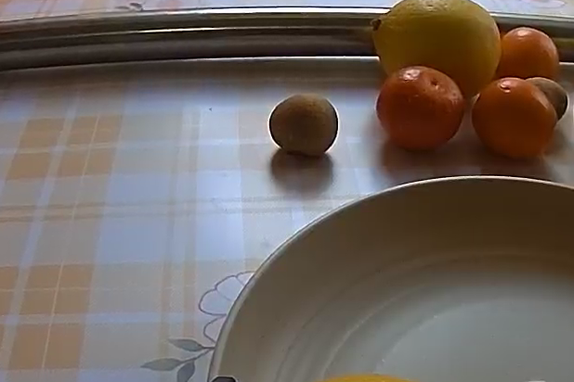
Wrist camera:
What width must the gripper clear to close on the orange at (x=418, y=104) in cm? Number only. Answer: 3.8
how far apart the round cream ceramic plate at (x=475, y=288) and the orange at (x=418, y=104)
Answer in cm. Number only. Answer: 9.4
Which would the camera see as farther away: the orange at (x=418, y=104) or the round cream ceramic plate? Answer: orange
